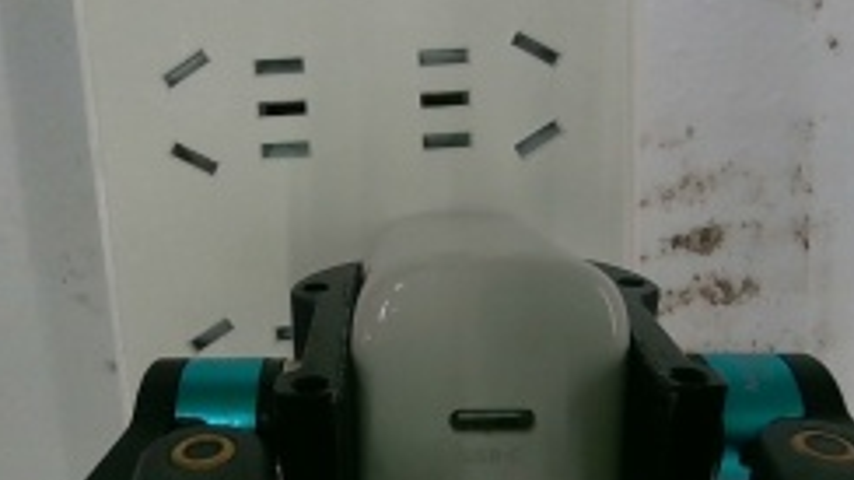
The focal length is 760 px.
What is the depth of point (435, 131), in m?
0.119
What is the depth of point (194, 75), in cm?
11.7
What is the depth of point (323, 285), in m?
0.118
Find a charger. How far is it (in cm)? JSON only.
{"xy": [488, 478], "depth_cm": 8.4}
